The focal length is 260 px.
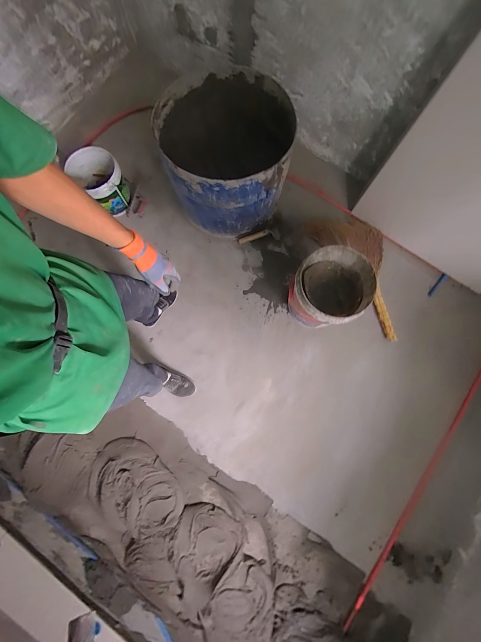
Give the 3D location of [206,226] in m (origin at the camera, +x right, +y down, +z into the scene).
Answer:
(-0.173, -0.486, 1.319)

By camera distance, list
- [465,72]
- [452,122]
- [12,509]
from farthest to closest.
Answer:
1. [12,509]
2. [452,122]
3. [465,72]

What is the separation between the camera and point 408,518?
1153 mm

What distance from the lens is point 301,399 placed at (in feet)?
4.17

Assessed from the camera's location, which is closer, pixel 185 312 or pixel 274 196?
pixel 274 196

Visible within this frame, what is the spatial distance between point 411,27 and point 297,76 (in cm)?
47.8

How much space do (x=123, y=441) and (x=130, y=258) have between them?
3.286 ft

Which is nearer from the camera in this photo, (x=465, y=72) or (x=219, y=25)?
(x=465, y=72)

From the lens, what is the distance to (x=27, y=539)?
3.612ft

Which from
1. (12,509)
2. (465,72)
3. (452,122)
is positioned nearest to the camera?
(465,72)

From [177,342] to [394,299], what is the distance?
1.14 m

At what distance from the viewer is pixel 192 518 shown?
1115 millimetres

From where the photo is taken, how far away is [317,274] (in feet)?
3.81

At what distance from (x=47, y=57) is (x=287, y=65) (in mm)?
1077

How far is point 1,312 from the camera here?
244 mm

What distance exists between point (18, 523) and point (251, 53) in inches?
91.02

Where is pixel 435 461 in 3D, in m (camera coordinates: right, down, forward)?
(0.943, 0.679, 1.236)

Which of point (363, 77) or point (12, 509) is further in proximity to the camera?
point (12, 509)

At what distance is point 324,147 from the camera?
134.5 cm

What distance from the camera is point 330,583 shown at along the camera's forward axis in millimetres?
1073

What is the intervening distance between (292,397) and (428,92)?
1284mm

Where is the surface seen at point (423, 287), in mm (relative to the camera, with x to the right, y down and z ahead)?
(909, -168, 1269)

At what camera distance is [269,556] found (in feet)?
3.65
